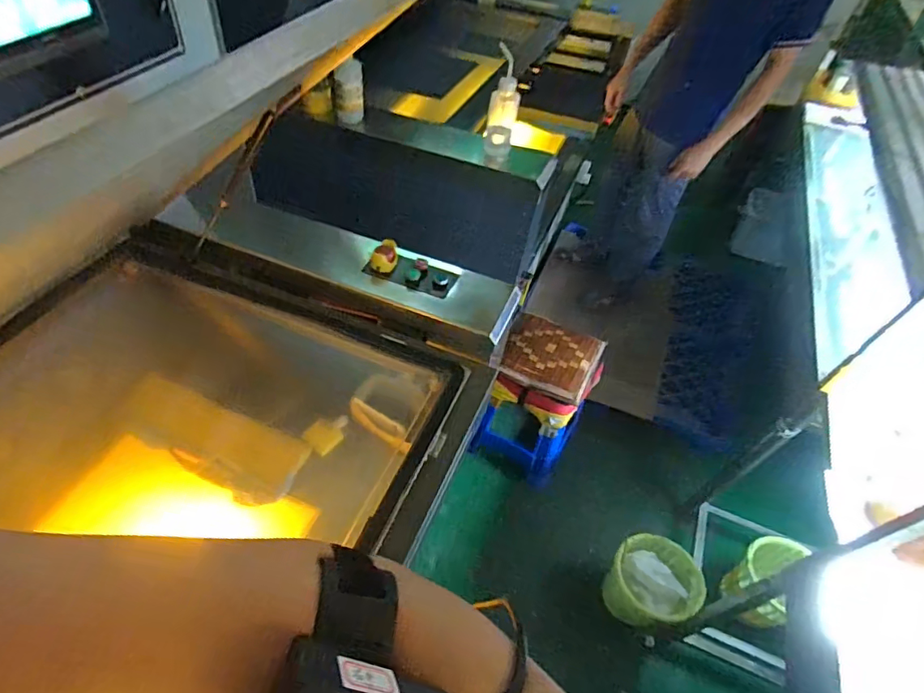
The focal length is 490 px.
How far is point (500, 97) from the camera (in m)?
1.24
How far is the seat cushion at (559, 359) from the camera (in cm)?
166.0
